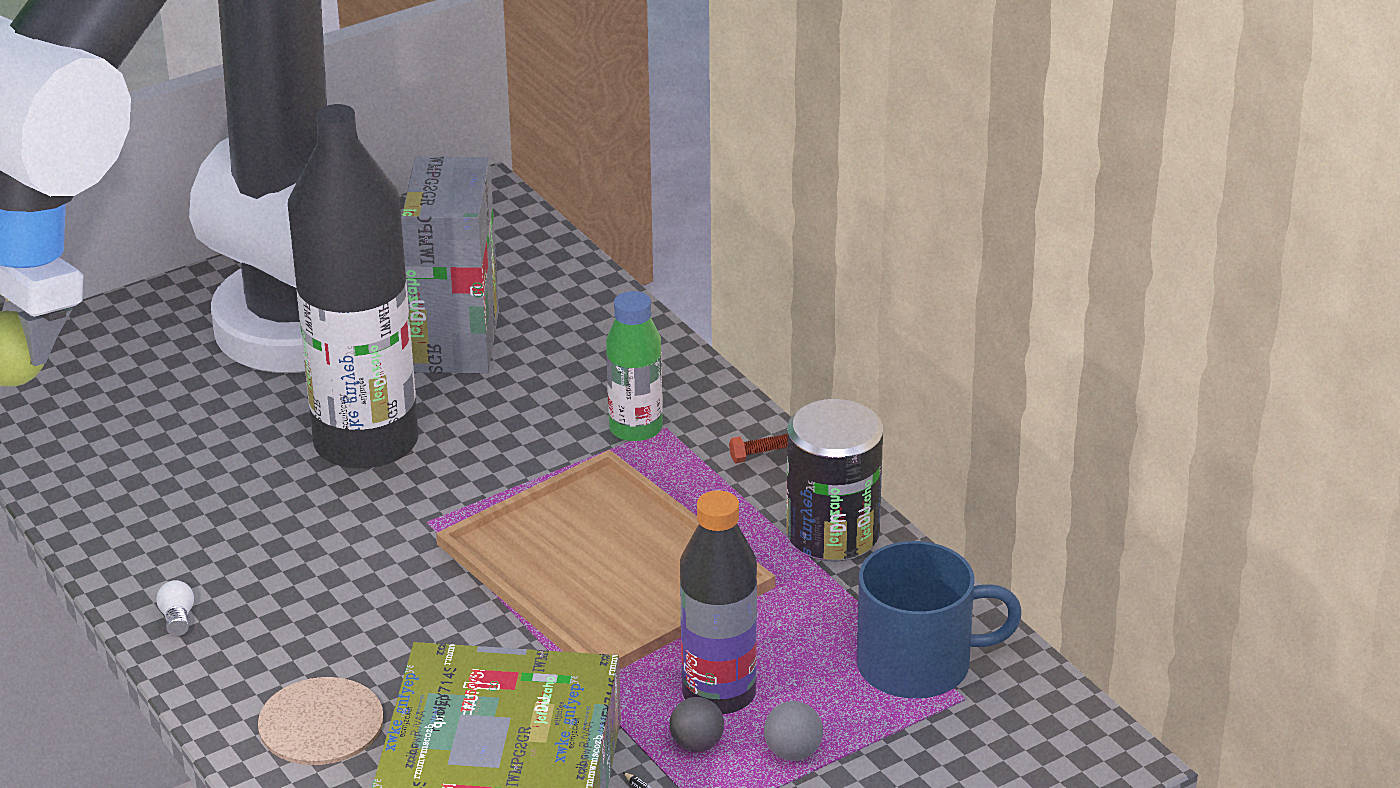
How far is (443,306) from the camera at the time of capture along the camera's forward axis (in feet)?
8.164

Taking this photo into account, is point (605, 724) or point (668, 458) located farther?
point (668, 458)

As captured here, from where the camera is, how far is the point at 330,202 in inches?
89.84

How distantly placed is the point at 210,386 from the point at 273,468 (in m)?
0.135

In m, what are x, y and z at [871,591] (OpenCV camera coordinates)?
(0.129, 0.148, 2.208)

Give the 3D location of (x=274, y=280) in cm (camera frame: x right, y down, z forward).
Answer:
(-36.3, -9.7, 250.7)

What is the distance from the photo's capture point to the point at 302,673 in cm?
221.4

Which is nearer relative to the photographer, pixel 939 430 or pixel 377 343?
pixel 377 343

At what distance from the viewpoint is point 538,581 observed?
7.520ft

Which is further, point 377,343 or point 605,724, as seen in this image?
point 377,343

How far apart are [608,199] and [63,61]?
1499 mm

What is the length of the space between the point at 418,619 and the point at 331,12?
122.7 centimetres

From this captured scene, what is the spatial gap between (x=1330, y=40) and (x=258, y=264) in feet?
3.012

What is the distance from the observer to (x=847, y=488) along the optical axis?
2268mm

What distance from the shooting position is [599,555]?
91.24 inches

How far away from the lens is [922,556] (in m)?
2.207

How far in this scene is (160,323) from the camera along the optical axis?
2.595 metres
